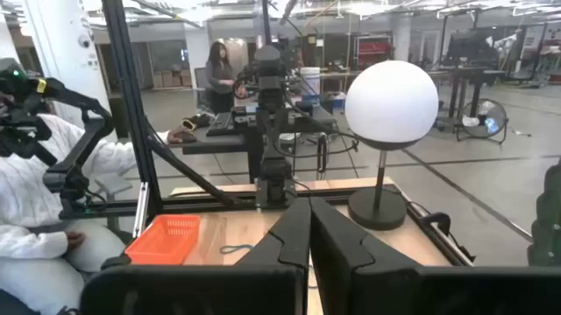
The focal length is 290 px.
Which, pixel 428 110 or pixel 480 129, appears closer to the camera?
pixel 428 110

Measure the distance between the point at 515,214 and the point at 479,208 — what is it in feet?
0.81

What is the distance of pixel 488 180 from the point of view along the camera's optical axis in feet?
9.21

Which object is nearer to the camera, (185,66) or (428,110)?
(428,110)

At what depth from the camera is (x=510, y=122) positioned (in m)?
4.10

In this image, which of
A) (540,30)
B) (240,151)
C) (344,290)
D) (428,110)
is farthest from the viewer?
(540,30)

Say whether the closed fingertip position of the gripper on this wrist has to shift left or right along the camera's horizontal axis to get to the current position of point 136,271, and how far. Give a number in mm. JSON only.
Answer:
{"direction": "left", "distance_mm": 29}

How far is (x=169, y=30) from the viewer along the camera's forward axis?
3.91 meters

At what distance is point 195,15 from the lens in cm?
387.7

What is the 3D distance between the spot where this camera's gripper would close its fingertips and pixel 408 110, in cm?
55.9

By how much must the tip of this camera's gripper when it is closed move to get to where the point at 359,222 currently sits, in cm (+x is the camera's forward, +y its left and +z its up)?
(63.3, -19.4, -14.6)

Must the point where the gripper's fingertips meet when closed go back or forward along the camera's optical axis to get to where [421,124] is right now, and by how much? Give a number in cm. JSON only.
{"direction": "forward", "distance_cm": 48.0}

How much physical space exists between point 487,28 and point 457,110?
1.12 m

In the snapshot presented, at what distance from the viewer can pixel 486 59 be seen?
3878 millimetres

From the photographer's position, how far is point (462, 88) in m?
3.99

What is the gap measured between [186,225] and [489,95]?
15.444 feet

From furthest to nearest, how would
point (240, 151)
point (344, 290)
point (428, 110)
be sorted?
point (240, 151), point (428, 110), point (344, 290)

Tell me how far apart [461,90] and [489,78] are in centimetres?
40.4

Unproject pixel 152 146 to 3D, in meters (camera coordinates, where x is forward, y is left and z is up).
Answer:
(0.762, 0.347, 0.036)

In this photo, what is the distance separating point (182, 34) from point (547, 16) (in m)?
4.86

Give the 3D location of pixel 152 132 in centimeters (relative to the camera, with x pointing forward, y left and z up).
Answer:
(76.3, 34.8, 7.4)

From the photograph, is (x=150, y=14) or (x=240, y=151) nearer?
(x=240, y=151)

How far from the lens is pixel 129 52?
0.68m

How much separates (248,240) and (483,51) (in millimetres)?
4572

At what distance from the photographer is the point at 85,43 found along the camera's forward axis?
90.13 inches

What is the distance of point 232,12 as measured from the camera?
3881 mm

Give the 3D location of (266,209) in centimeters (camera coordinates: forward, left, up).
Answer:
(83.3, 4.2, -14.5)
